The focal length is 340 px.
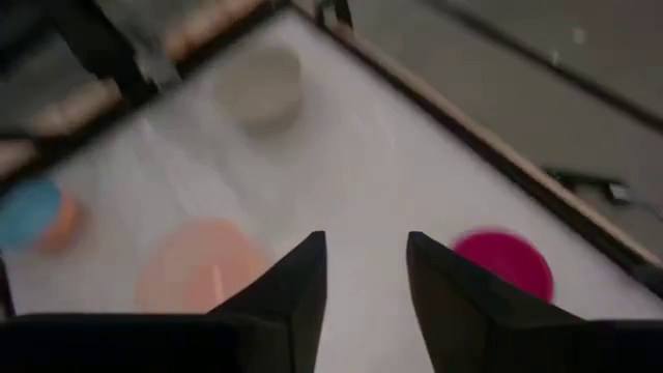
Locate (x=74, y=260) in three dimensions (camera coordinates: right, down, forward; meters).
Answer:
(-0.447, 0.125, 0.575)

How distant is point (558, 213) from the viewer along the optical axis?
1.475 ft

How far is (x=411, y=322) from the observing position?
431 millimetres

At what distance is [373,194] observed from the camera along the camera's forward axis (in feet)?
1.70

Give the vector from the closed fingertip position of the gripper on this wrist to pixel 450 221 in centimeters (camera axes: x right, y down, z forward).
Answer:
(15.7, 2.9, 36.8)

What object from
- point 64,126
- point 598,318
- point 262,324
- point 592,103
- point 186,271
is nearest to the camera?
point 262,324

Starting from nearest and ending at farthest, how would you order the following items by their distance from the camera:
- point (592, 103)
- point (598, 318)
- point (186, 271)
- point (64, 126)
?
1. point (598, 318)
2. point (186, 271)
3. point (64, 126)
4. point (592, 103)

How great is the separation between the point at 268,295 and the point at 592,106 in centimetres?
191.3

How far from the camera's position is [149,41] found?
731mm

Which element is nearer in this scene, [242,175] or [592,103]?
[242,175]

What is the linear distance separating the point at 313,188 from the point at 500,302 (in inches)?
19.23

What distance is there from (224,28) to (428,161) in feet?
1.87

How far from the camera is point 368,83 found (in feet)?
2.04

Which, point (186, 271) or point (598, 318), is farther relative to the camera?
point (186, 271)

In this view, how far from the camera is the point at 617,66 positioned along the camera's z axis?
1.56 meters

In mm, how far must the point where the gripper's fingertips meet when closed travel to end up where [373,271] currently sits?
376

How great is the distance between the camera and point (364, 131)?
0.57m

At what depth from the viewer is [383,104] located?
0.59 meters

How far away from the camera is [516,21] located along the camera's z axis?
5.951ft

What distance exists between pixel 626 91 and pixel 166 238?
193.6cm

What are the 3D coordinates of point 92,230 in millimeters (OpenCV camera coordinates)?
(-429, 76, 596)

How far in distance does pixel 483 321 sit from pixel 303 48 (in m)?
0.72

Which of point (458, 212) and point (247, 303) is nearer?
point (247, 303)

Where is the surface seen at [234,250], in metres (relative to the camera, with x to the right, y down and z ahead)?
(-0.153, 0.097, 0.525)

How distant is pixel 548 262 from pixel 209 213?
0.51 meters

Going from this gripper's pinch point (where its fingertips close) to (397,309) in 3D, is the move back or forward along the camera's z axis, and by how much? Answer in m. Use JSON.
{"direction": "forward", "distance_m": 0.333}

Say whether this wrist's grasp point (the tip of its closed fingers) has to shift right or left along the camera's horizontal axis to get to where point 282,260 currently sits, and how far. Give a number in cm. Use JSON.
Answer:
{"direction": "left", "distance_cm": 2.3}
